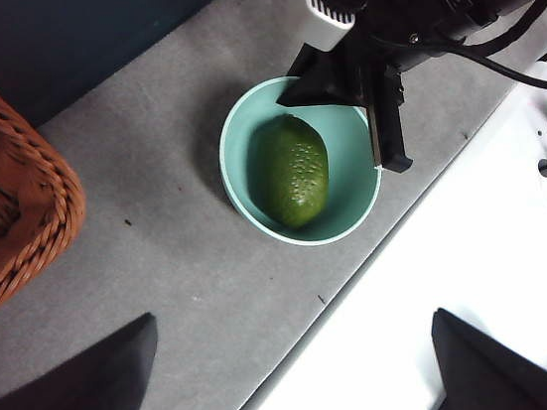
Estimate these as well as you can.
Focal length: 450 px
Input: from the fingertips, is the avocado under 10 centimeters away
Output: nope
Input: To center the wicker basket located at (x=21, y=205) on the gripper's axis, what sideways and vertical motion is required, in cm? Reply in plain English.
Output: Move 16.9 centimeters to the left and 2.1 centimeters down.
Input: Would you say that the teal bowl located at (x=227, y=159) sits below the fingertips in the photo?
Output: Nope.
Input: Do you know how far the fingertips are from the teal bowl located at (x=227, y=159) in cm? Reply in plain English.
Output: I'd put it at 21.0 centimeters.
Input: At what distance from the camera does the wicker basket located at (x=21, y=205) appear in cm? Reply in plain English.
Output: 27.8 centimeters, roughly.
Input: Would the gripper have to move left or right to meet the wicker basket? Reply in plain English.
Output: It's left for the wicker basket.
